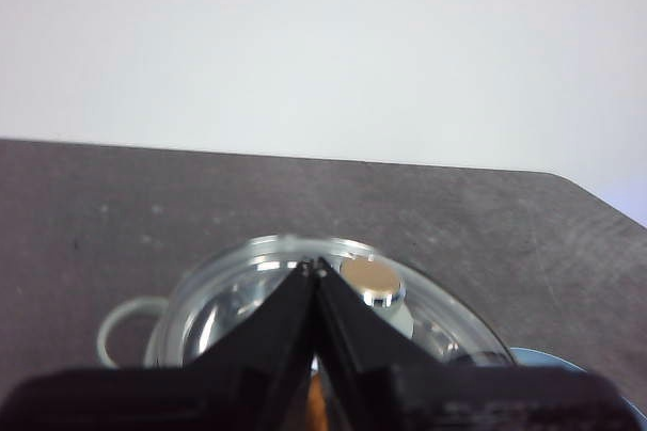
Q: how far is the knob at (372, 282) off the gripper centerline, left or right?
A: 3.5 cm to the right
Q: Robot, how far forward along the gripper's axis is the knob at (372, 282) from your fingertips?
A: 13.5 cm
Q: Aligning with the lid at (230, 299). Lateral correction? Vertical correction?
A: 6.2 cm to the left; 14.2 cm down
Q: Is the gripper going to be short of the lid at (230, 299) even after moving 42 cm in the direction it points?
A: no
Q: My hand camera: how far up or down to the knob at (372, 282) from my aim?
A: 9.0 cm down
